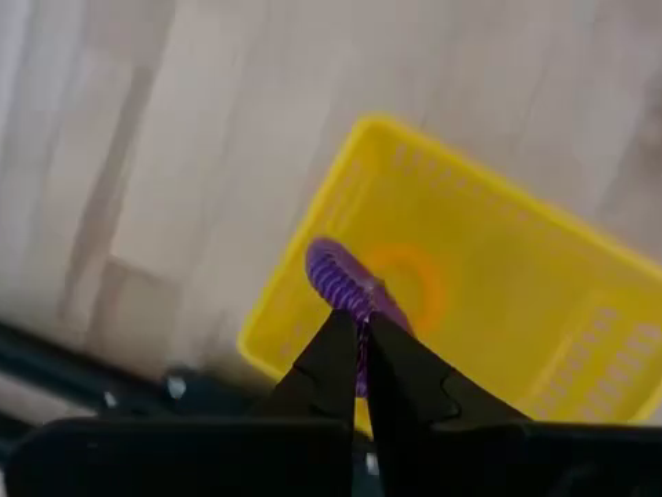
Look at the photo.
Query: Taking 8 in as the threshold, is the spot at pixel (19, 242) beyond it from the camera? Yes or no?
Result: Yes.
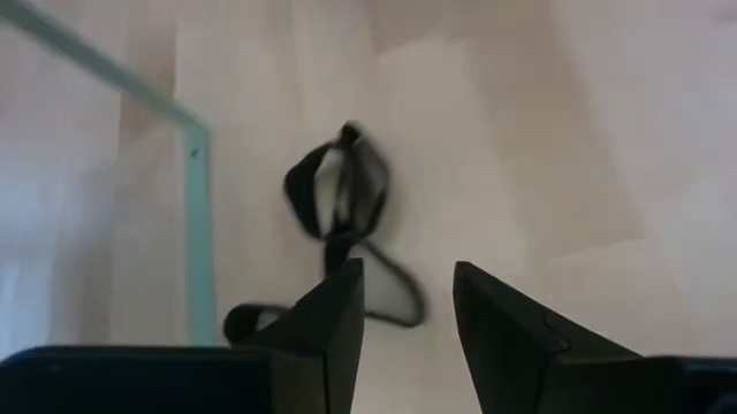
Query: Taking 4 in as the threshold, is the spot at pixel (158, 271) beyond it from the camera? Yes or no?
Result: Yes.
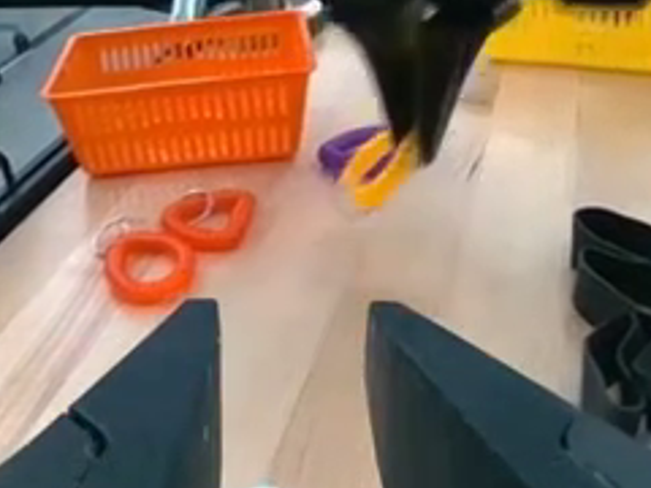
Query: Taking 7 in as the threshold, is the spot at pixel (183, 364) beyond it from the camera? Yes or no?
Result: No.
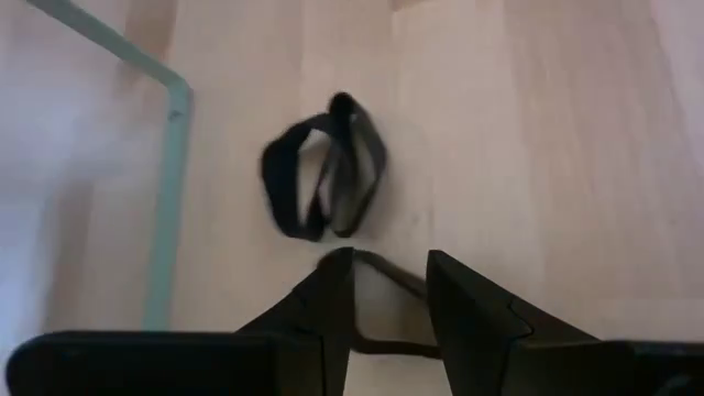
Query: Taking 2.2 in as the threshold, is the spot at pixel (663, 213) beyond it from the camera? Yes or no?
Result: Yes.
